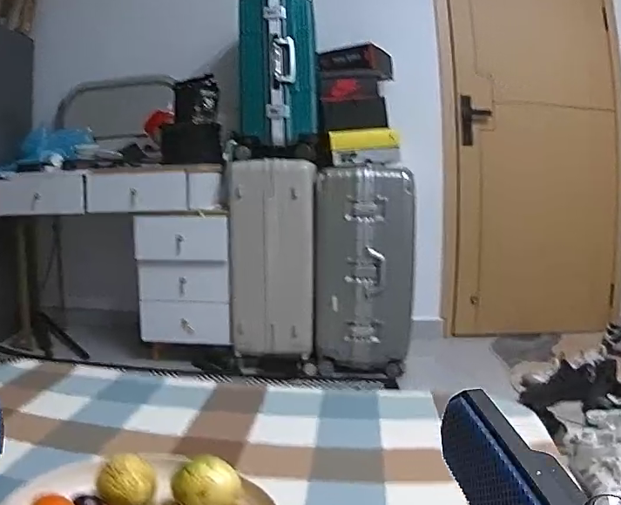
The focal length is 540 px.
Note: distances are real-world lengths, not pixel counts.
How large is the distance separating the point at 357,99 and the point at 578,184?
116.0 centimetres

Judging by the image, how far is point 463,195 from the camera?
2.30m

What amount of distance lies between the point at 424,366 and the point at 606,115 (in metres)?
1.46

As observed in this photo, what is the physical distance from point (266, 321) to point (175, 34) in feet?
4.47

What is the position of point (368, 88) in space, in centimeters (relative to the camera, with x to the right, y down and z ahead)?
(23.2, -61.1, 194.9)

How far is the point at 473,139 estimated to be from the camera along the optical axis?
7.426 feet

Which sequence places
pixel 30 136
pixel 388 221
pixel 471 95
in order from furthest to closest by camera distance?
pixel 471 95 → pixel 30 136 → pixel 388 221

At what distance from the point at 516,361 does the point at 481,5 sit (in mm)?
1546

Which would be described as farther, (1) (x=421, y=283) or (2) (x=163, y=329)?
(1) (x=421, y=283)

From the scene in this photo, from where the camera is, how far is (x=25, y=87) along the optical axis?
219.3 centimetres

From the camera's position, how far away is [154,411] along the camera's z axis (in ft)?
1.80

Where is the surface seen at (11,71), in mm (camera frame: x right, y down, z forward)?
(-1328, -835, 2050)

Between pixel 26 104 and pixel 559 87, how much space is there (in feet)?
8.22

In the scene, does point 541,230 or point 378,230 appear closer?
point 378,230

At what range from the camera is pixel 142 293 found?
191.1 cm

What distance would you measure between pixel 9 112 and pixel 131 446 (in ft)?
7.02

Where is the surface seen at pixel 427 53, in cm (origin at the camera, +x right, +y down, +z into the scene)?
(53.8, -86.6, 222.1)

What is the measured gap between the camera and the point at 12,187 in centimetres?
183.9

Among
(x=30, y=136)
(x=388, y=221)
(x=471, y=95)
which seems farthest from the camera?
(x=471, y=95)

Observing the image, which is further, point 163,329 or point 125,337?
point 125,337

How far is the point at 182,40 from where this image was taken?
2.25 m

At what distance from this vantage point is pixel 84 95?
2269 mm

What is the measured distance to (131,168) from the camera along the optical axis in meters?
1.88
